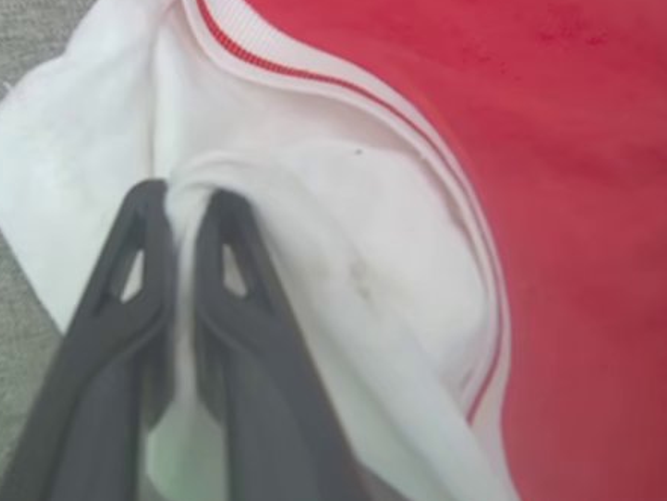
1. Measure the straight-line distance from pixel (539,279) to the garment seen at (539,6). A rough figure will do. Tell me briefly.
The distance is about 7cm.
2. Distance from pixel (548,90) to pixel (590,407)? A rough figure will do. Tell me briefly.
The distance is about 7cm.
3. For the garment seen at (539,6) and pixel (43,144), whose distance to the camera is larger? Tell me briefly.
It would be the garment seen at (539,6).
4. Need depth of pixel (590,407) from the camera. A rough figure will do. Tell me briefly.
16cm, roughly.
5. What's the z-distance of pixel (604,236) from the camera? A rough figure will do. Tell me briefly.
Roughly 17cm.
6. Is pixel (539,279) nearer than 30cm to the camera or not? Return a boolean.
true
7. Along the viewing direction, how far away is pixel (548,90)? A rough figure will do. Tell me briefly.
18cm, roughly.
